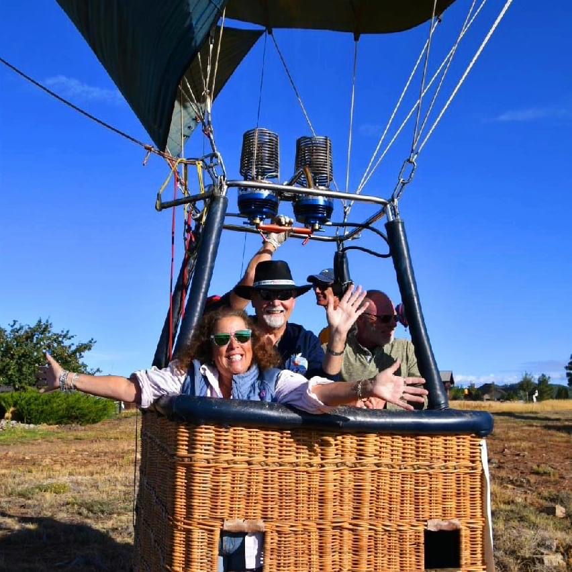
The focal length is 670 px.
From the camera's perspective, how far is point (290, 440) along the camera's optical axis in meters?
1.98

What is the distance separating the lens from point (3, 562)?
4285mm

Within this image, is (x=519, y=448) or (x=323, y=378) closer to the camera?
(x=323, y=378)

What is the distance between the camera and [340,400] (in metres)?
1.95

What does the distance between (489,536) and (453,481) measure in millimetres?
222

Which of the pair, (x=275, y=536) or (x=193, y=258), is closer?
(x=275, y=536)

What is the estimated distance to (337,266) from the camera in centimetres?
390

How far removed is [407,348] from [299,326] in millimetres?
554

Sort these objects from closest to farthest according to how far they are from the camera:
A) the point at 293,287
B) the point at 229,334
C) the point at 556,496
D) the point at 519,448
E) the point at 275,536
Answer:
the point at 275,536, the point at 229,334, the point at 293,287, the point at 556,496, the point at 519,448

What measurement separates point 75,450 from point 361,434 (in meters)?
11.0

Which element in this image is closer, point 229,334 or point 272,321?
point 229,334

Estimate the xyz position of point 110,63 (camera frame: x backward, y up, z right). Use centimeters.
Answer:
(-421, 141, -111)

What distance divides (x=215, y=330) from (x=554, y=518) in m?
4.40

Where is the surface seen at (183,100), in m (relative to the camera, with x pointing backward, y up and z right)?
(-4.19, 1.17, -0.64)

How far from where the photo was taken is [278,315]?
302 centimetres

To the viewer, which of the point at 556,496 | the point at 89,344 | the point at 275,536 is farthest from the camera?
the point at 89,344

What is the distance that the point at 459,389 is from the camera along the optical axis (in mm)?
59562

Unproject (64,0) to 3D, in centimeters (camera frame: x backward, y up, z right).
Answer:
(-442, 189, -147)

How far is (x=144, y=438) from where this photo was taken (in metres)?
2.88

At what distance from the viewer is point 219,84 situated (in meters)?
5.67

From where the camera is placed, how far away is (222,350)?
2.34 metres

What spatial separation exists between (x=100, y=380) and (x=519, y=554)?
3.22 meters

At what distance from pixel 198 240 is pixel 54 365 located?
0.94m
